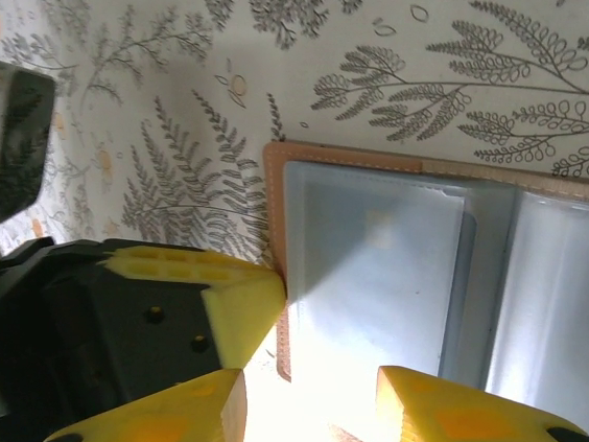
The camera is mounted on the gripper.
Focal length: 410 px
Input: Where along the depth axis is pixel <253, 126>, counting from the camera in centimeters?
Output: I'd say 15.5 centimetres.
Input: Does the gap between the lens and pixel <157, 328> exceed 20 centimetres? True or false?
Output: false
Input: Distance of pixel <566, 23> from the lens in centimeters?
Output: I'd estimate 8.5 centimetres.
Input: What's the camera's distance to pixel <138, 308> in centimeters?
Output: Pixel <138, 308> sits about 12.3 centimetres away.
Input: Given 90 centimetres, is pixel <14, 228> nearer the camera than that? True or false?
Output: true
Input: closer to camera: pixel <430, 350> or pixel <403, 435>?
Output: Pixel <403, 435>, by the look of it.
